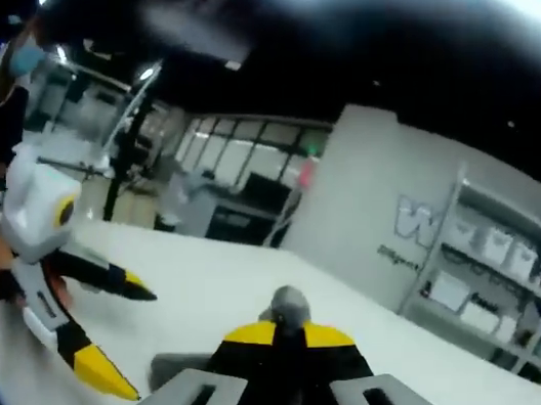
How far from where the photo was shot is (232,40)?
1.283 feet

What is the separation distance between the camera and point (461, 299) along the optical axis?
124.2cm

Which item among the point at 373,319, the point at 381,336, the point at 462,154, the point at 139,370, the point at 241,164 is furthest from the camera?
the point at 241,164

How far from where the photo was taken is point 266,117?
420.5 cm

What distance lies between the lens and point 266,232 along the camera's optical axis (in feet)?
8.79

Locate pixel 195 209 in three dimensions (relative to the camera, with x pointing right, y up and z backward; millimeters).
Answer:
(-766, -58, -2126)

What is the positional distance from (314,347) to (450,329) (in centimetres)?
254.8

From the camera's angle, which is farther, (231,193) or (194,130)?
(194,130)

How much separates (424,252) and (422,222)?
1.087ft

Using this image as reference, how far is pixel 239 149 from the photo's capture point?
15.286 ft

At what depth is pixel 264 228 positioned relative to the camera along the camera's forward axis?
2.62m

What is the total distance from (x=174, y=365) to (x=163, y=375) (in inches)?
0.91

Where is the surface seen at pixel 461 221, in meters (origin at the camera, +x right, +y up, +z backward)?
(1.676, -0.121, -1.367)

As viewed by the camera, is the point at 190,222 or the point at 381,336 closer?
the point at 381,336

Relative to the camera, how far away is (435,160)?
2019 millimetres

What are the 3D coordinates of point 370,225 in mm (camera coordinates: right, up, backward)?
(1147, -252, -2313)

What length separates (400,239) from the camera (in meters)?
2.08

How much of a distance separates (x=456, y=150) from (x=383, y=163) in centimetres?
101.3

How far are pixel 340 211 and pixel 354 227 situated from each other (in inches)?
10.13

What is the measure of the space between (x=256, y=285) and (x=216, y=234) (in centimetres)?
172.2

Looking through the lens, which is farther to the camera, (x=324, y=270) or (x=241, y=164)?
(x=241, y=164)

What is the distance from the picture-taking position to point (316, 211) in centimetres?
267.4

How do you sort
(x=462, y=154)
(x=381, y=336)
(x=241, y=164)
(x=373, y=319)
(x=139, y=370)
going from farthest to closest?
(x=241, y=164), (x=462, y=154), (x=373, y=319), (x=381, y=336), (x=139, y=370)
